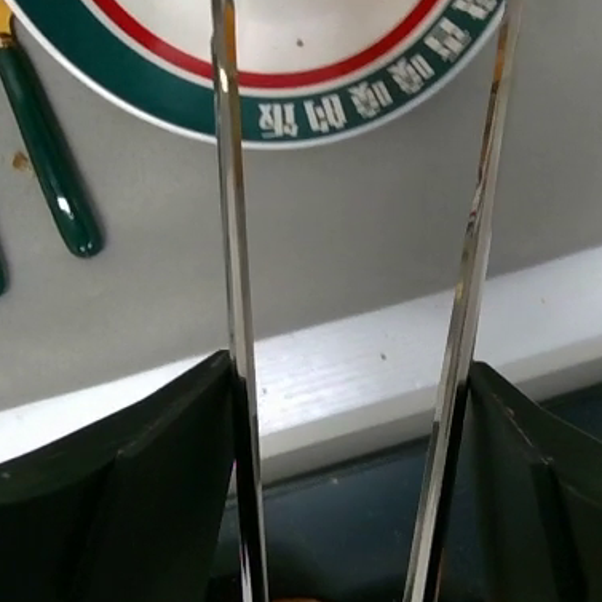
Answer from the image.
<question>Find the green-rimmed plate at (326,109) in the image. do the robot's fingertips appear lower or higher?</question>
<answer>lower</answer>
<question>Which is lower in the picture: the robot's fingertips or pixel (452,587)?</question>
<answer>pixel (452,587)</answer>
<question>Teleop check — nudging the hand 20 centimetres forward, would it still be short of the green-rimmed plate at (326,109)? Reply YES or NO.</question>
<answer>NO</answer>
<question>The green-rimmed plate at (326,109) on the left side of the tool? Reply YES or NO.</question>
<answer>YES</answer>
